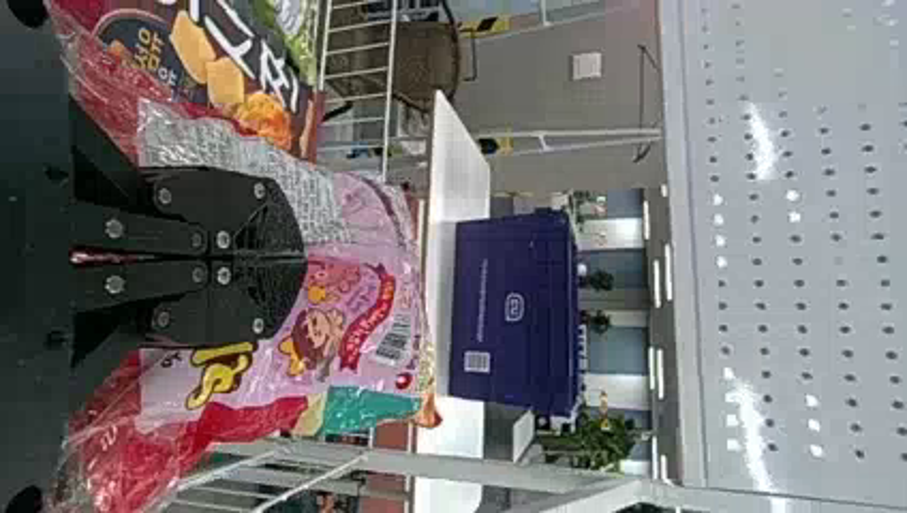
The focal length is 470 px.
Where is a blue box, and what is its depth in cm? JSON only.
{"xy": [514, 334], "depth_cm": 122.1}
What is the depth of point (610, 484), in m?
0.326
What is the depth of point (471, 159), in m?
1.544
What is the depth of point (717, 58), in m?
0.361
